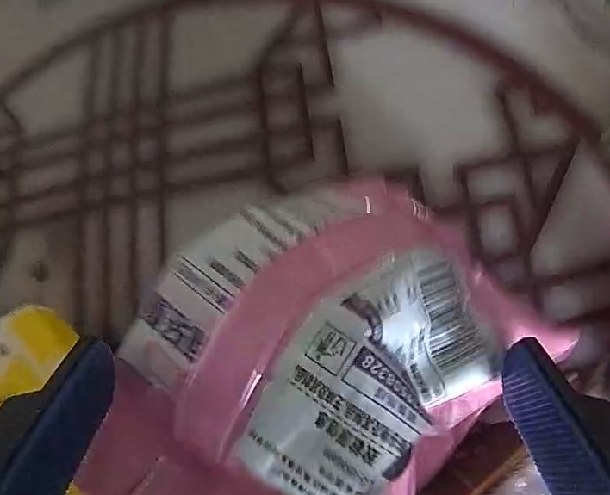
Range to the spot at pixel (542, 152)? 18.2 cm.
Compare the depth of the spot at pixel (52, 467) and the spot at pixel (301, 57); which is closer to the camera? The spot at pixel (52, 467).
How far into the scene is the spot at pixel (64, 293), counting from the camera? 21.5 cm.
What's the distance to the spot at pixel (140, 176) from the camera position? 22.1 cm.
